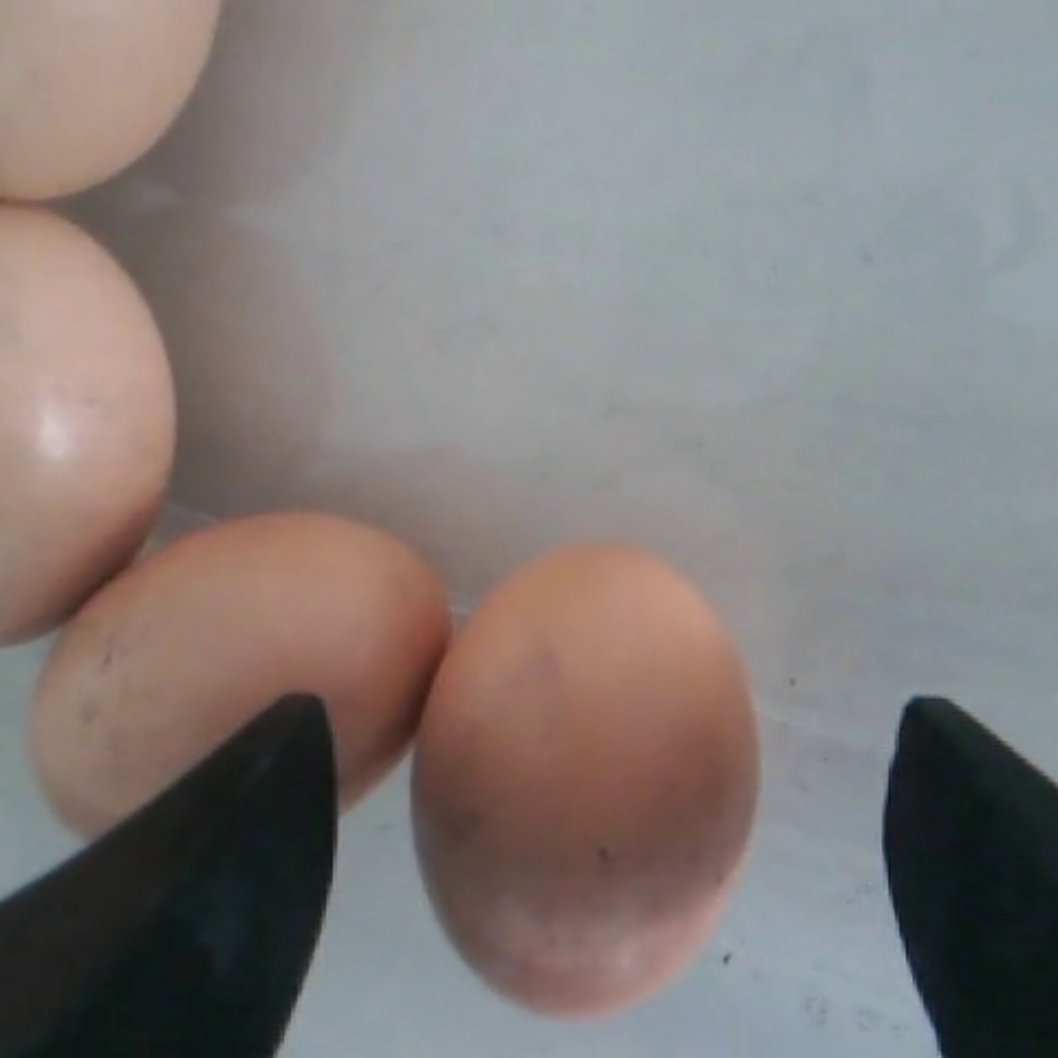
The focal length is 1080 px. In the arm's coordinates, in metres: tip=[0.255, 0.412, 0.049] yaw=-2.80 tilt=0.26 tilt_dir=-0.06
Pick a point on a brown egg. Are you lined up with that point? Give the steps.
Brown egg: at (585, 787)
Where the gripper would land: (617, 772)
Offset right in the image ≈ -0.003 m
Offset up in the image ≈ 0.000 m
Image right, in the arm's axes = (cos(yaw), sin(yaw)) = (cos(-2.80), sin(-2.80)) = (-0.942, -0.335)
Image up, in the arm's axes = (-sin(yaw), cos(yaw)) = (0.335, -0.942)
Move = offset right * image right + offset up * image up = -0.003 * (-0.942, -0.335) + 0.000 * (0.335, -0.942) = (0.003, 0.001) m
New position = tip + move = (0.255, 0.412) + (0.003, 0.001) = (0.258, 0.413) m
Distance to move = sqrt(0.003^2 + 0.001^2) = 0.003 m
Lined up (within 0.02 m)? 0.003 < 0.02, so yes
